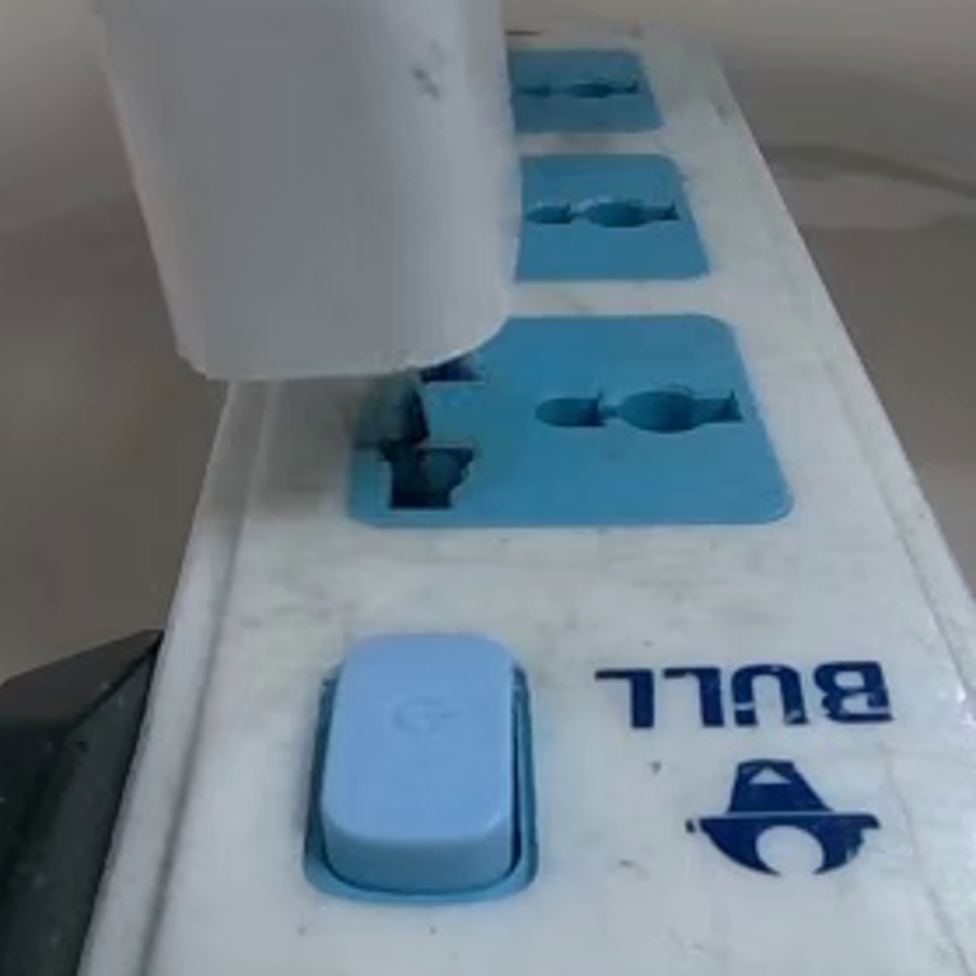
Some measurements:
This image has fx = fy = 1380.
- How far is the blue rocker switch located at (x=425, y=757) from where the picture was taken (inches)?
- The blue rocker switch located at (x=425, y=757) sits about 3.1 in away.
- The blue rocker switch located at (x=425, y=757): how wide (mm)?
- I'd put it at 12 mm.
